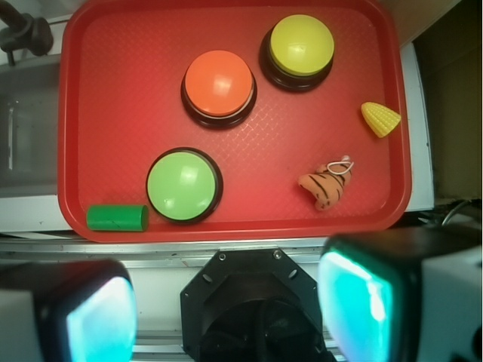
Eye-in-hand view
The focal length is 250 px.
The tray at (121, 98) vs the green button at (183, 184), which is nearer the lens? The green button
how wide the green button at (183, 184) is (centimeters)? Around 7 cm
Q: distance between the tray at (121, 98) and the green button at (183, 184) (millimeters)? Around 138 mm
